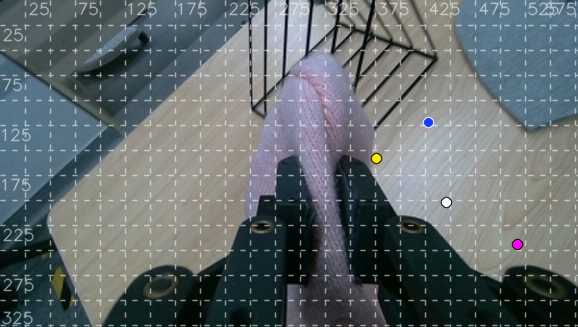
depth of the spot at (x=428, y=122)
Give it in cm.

32.9

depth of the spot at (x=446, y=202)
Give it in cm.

28.5

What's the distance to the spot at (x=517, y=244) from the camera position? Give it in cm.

25.3

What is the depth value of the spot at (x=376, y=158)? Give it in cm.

32.7

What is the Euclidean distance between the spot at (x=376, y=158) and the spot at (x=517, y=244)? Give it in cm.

14.5

